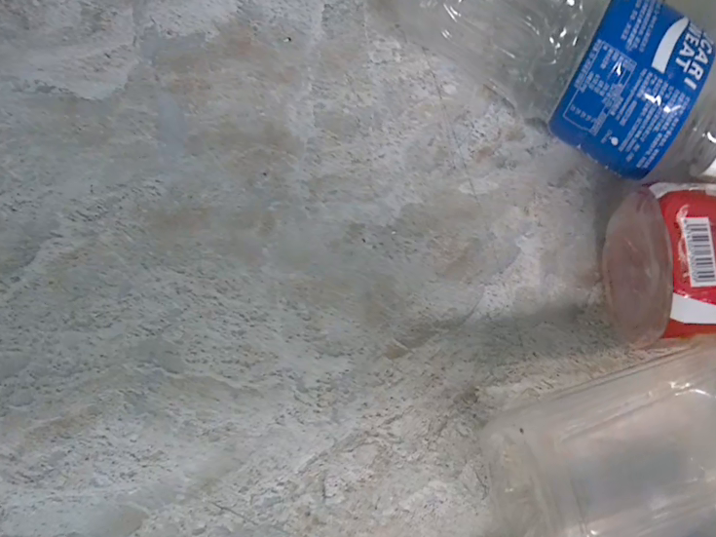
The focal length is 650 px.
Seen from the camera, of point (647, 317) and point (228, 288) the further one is point (228, 288).
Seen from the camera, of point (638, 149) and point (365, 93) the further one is point (365, 93).
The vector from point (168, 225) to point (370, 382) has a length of 4 in.
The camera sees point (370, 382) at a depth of 10 in.
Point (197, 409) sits 10 in from the camera.
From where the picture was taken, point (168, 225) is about 11 in away.
